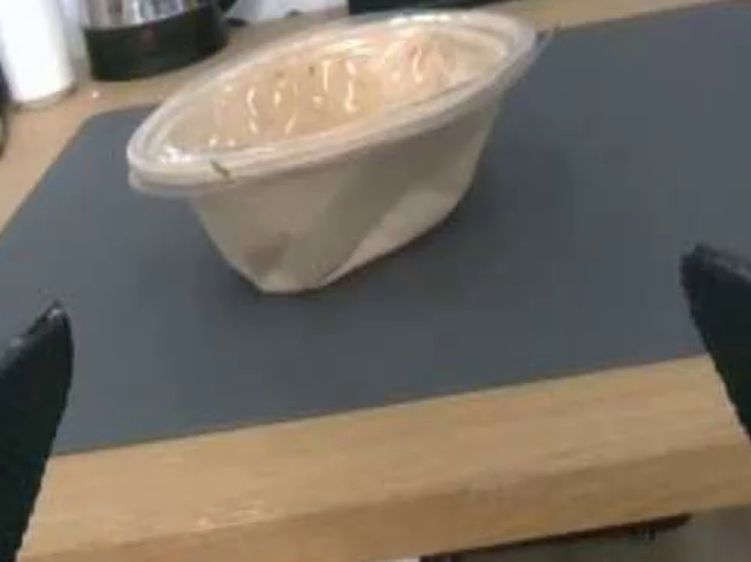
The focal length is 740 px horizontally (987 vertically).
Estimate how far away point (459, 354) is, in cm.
29.7
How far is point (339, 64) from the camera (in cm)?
42.6
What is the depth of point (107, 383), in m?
0.323
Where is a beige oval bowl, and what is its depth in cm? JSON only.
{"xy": [320, 151], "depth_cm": 29.1}
